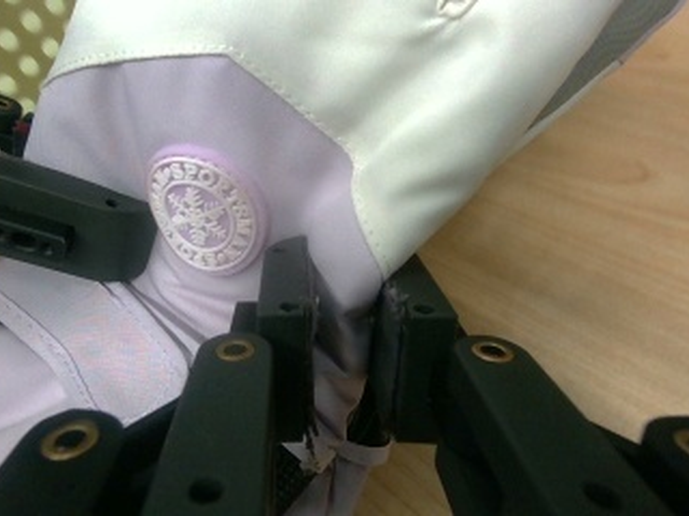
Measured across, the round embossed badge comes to 25 mm.
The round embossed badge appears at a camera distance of 91 mm.
